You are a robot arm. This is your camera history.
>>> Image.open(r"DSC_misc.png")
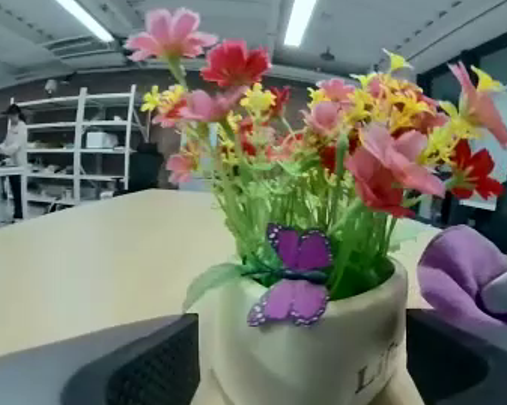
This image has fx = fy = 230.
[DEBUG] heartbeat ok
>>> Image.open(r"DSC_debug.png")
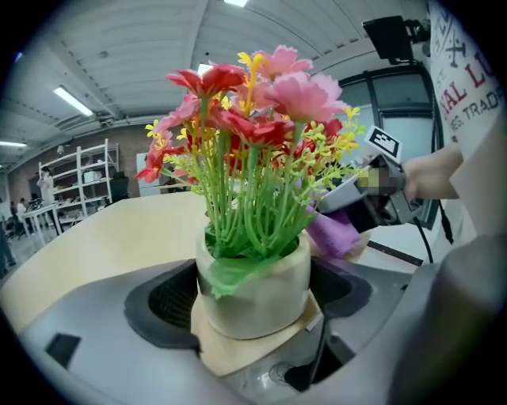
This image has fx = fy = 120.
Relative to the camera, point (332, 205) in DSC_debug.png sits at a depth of 0.5 ft.
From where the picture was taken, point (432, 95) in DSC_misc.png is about 8.0 ft away.
